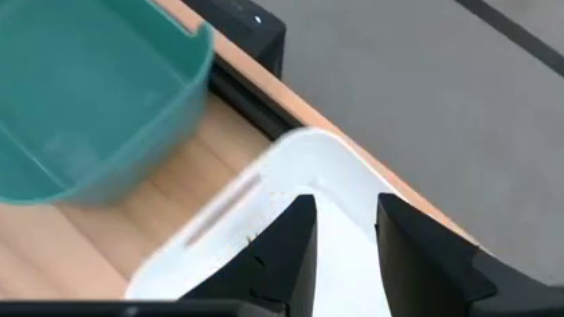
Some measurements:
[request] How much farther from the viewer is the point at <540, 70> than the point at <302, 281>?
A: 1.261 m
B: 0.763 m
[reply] A
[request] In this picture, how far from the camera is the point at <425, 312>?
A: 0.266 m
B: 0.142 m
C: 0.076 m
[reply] C
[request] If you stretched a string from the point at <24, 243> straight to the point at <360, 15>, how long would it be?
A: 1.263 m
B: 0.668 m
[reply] A
